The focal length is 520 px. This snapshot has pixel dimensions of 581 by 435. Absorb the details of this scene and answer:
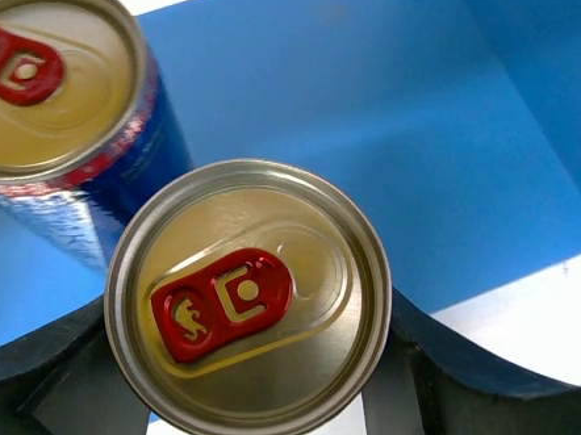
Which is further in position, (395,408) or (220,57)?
(220,57)

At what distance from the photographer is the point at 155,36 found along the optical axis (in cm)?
27.3

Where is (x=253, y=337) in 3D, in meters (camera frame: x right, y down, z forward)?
(-0.007, 0.022, 0.097)

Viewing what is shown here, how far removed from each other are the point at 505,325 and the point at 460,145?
3.39 inches

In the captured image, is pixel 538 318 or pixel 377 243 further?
pixel 538 318

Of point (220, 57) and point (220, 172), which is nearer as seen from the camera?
point (220, 172)

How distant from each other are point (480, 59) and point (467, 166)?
62 mm

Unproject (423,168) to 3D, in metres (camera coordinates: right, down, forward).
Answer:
(0.063, -0.023, 0.247)

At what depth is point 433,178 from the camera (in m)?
0.246

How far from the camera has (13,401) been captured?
0.063 m

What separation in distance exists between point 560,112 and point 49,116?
222mm

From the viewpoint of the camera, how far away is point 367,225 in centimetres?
10.1

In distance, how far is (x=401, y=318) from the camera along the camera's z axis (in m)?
0.102

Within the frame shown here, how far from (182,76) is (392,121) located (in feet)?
0.357

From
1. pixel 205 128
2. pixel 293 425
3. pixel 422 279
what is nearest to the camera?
pixel 293 425

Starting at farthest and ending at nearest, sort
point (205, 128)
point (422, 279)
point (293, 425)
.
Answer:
point (205, 128) > point (422, 279) > point (293, 425)

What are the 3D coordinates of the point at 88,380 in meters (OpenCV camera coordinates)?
(-0.034, 0.028, 0.087)

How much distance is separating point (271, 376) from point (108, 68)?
7.3cm

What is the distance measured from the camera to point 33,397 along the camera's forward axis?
0.068 meters

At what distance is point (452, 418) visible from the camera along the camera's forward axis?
0.063 meters

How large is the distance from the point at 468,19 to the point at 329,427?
0.217 meters

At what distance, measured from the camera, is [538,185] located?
0.245 m

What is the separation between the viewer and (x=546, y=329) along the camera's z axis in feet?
0.763
